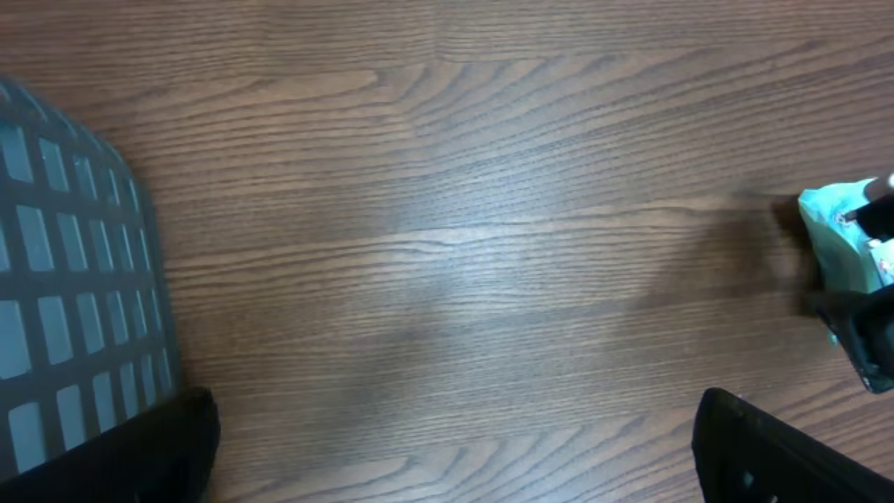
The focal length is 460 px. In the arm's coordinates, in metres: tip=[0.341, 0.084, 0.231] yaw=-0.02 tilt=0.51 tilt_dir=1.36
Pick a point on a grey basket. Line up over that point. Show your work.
Grey basket: pixel (88, 343)
Where the gripper would land: (412, 313)
Error right in the picture ≈ -0.149 m
Error up in the picture ≈ -0.004 m
Picture right, in the arm's axes = (cos(yaw), sin(yaw)) = (cos(-0.02), sin(-0.02)) = (1.000, -0.020)
Picture up, in the arm's axes = (-sin(yaw), cos(yaw)) = (0.020, 1.000)
Move = error right × picture right + error up × picture up = -0.149 × (1.000, -0.020) + (-0.004) × (0.020, 1.000) = (-0.149, -0.001) m
Goal = tip + move = (0.341, 0.084) + (-0.149, -0.001) = (0.192, 0.083) m
Length of the move = √((-0.149)² + (-0.001)²) = 0.149 m
Already lined up (within 0.02 m)? 0.149 ≥ 0.02, so no
